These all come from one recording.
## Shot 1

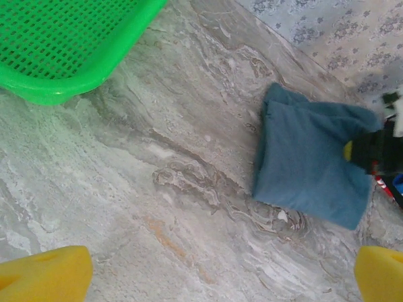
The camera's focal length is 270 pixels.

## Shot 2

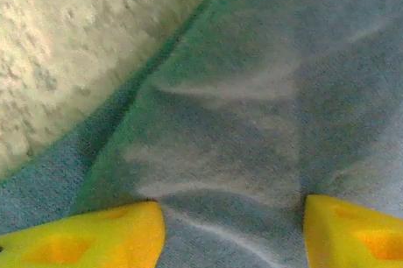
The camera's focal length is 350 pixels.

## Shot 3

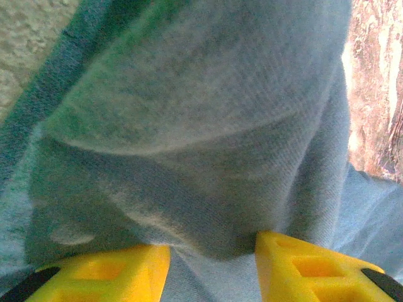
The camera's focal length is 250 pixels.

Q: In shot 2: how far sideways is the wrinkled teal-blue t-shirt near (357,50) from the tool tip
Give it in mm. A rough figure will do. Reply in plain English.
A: For the wrinkled teal-blue t-shirt near (357,50): 36 millimeters to the right.
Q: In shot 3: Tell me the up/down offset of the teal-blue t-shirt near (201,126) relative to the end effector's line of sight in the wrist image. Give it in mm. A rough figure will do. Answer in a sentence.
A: Jog 46 millimeters up.
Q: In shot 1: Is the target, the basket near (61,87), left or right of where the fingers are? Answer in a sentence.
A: That's left.
